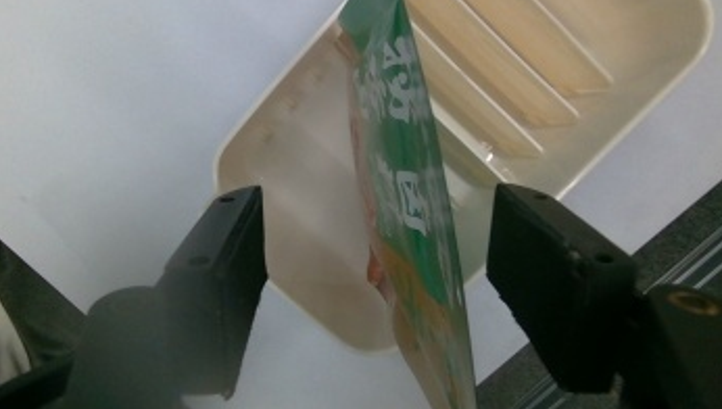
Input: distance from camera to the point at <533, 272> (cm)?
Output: 8.7 centimeters from the camera.
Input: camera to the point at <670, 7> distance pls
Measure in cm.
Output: That's 21.9 centimeters.
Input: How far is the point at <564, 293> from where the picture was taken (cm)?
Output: 7.7 centimeters, roughly.
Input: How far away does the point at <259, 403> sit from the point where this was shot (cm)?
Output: Approximately 34.7 centimeters.
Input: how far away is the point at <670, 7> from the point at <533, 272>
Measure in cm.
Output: roughly 20.5 centimeters
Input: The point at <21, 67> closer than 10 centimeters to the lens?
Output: no
